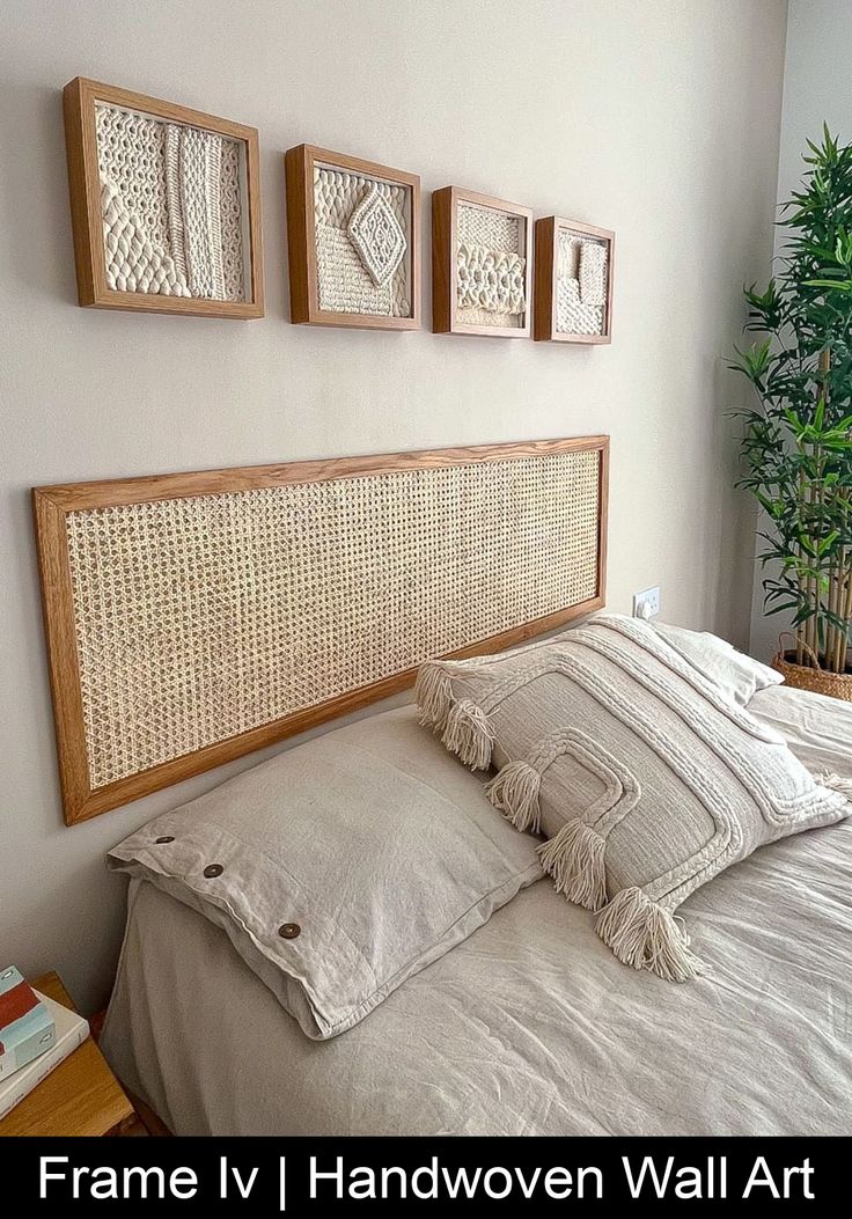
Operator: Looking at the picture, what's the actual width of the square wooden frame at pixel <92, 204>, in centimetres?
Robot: 27.8cm
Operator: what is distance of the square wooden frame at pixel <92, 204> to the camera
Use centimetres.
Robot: 158.9cm
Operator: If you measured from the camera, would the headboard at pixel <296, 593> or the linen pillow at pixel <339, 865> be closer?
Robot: The linen pillow
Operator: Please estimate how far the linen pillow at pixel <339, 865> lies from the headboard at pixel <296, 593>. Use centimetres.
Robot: 50.4cm
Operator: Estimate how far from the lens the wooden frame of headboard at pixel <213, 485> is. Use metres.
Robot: 1.813m
